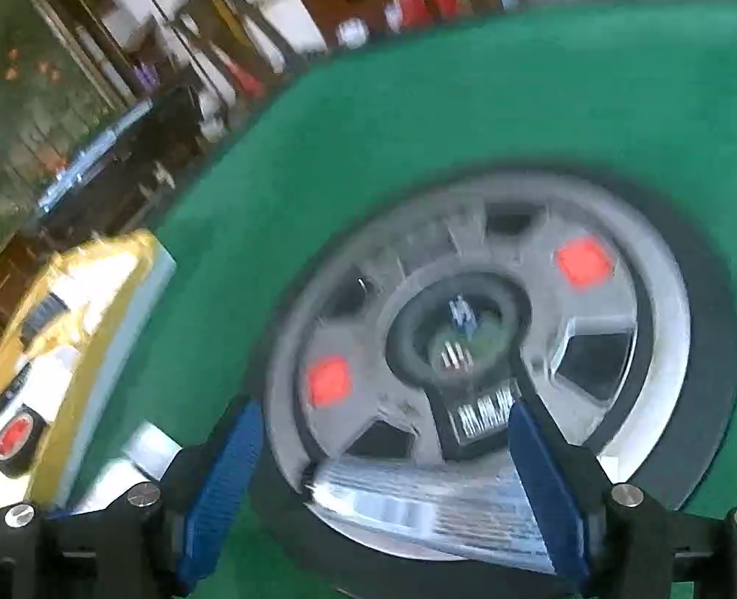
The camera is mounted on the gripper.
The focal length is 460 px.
distance from camera to the soft silver tube at x=437, y=510: 0.14 metres
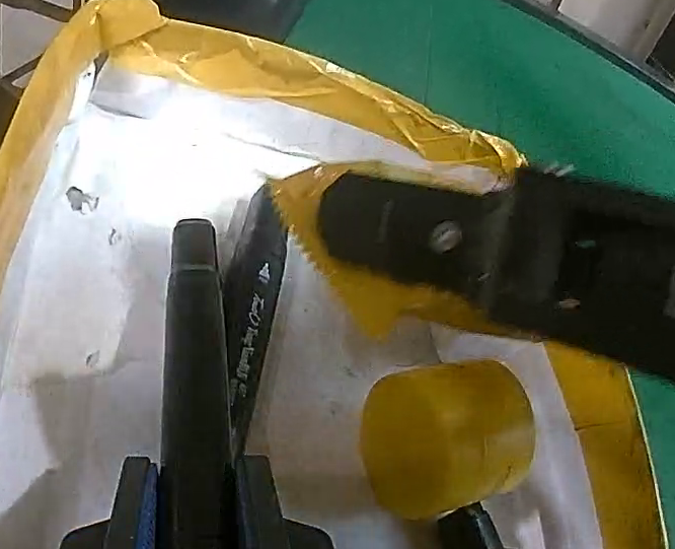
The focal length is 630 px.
distance from camera to the yellow roll at x=446, y=439: 0.14 metres
